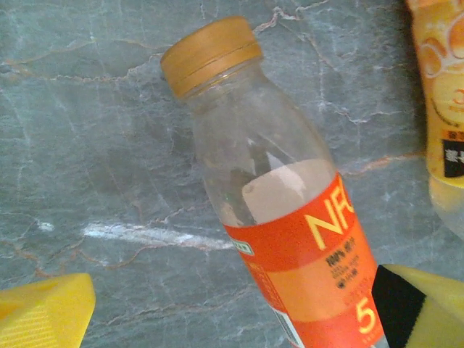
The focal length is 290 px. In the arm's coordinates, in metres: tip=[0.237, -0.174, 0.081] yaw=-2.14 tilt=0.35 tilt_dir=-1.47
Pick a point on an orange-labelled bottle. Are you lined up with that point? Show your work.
Orange-labelled bottle: at (290, 239)
Where the gripper would land: (198, 209)
Error right in the picture ≈ 0.026 m
Error up in the picture ≈ 0.006 m, after correcting for the viewing angle (in raw pixels, the point is below the landing spot)
Picture right, in the arm's axes = (cos(yaw), sin(yaw)) = (cos(-2.14), sin(-2.14)) = (-0.539, -0.842)
Picture up, in the arm's axes = (-sin(yaw), cos(yaw)) = (0.842, -0.539)
Move = error right × picture right + error up × picture up = 0.026 × (-0.539, -0.842) + 0.006 × (0.842, -0.539) = (-0.009, -0.025) m
New position = tip + move = (0.237, -0.174) + (-0.009, -0.025) = (0.228, -0.199) m
Distance to move = √((-0.009)² + (-0.025)²) = 0.027 m
Lined up (within 0.02 m)? 0.027 ≥ 0.02, so no
